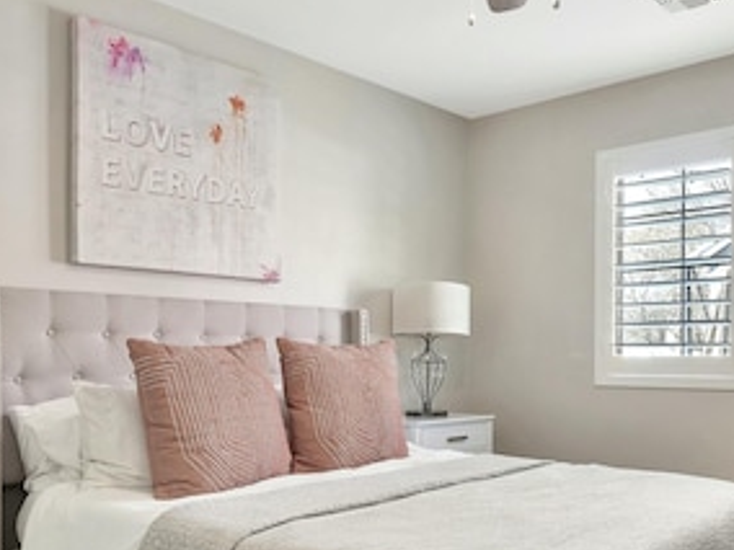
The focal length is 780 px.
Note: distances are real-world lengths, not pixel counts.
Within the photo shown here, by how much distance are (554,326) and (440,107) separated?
1433 millimetres

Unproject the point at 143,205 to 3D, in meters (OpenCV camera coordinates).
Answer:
(-0.86, -0.25, 3.27)

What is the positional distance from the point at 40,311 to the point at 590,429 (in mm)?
2617

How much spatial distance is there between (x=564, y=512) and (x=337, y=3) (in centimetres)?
229

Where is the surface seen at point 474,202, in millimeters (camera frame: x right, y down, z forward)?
(658, -417, 4723)

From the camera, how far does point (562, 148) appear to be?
4290 mm

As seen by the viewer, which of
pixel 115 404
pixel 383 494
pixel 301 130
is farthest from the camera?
pixel 301 130

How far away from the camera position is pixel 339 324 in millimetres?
3812

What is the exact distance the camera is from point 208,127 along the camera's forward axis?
3.48m

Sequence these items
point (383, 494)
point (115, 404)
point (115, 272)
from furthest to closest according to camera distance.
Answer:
1. point (115, 272)
2. point (115, 404)
3. point (383, 494)

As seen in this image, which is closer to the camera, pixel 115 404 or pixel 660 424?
pixel 115 404

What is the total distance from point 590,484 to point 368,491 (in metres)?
0.69

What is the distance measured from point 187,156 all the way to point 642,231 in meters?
2.18

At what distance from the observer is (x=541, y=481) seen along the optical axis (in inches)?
93.0

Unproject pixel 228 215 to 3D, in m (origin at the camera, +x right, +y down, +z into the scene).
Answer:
(-0.58, -0.24, 3.54)

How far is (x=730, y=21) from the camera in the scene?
10.7 ft

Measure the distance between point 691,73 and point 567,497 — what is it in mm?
2517

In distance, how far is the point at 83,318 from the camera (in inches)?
119

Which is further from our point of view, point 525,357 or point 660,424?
point 525,357

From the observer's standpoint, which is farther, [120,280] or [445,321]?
[445,321]

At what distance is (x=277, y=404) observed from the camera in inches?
109

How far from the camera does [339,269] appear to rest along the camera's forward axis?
13.2ft

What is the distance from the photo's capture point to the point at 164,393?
2474 mm
